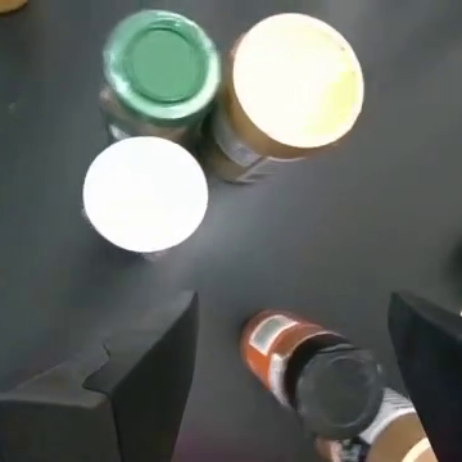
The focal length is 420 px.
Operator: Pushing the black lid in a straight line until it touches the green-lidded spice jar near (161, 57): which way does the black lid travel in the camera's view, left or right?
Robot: left
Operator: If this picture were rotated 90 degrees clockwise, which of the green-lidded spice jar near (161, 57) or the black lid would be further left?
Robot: the black lid
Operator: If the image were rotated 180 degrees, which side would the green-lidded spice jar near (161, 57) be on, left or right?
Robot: right
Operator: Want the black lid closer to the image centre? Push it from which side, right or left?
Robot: right
